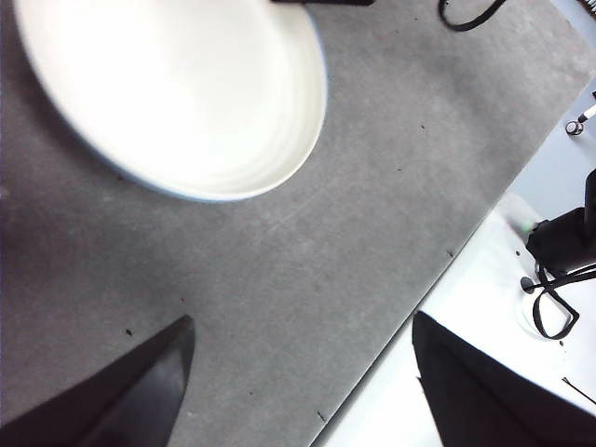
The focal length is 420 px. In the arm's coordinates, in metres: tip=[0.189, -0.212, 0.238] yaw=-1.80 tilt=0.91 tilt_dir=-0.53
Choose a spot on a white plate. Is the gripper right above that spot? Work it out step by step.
White plate: at (178, 88)
Spot straight below the gripper: (202, 403)
Gap right in the picture ≈ -0.051 m
Gap up in the picture ≈ 0.216 m
Picture right, in the arm's axes = (cos(yaw), sin(yaw)) = (cos(-1.80), sin(-1.80)) = (-0.227, -0.974)
Picture up, in the arm's axes = (-sin(yaw), cos(yaw)) = (0.974, -0.227)
Move = gap right * picture right + gap up * picture up = -0.051 * (-0.227, -0.974) + 0.216 * (0.974, -0.227) = (0.222, 0.001) m
Target = tip + move = (0.189, -0.212) + (0.222, 0.001) = (0.411, -0.211) m
Length of the move = sqrt(0.222^2 + 0.001^2) = 0.222 m
Lined up (within 0.02 m)? 0.222 >= 0.02, so no
